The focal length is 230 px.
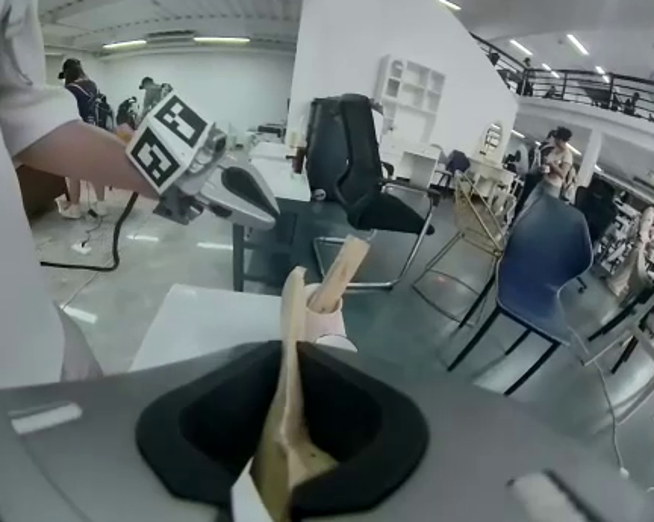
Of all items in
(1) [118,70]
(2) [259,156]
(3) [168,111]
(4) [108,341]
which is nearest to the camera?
(3) [168,111]

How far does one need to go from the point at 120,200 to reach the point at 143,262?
56.23 inches

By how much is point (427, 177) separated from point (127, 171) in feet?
12.747

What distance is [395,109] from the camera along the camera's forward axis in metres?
2.823

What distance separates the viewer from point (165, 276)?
55.05 inches

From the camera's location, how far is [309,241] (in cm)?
170.2

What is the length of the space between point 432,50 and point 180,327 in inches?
159.98

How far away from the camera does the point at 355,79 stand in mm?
2462

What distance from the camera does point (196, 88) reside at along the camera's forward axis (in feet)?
10.706

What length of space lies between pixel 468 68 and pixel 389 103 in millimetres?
1524

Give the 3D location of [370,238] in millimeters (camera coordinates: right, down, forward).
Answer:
(358, -183, 1878)

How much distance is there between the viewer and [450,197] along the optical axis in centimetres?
377.7

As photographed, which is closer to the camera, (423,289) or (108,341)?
(108,341)

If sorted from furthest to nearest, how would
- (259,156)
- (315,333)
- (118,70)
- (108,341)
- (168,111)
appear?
(118,70), (259,156), (108,341), (315,333), (168,111)

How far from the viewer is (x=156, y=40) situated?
2.386 metres

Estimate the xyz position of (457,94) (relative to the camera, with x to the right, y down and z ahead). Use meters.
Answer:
(2.148, -2.485, 2.812)

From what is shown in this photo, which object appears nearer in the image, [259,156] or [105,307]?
[105,307]

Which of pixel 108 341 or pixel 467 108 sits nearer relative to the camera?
pixel 108 341

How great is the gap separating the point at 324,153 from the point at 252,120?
2.988 m

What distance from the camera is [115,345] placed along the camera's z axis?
90.3 cm

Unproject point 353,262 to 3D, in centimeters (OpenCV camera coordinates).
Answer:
(5.2, 0.3, 44.6)

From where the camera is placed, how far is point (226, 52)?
2945 mm

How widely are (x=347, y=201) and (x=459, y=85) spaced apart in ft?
11.335
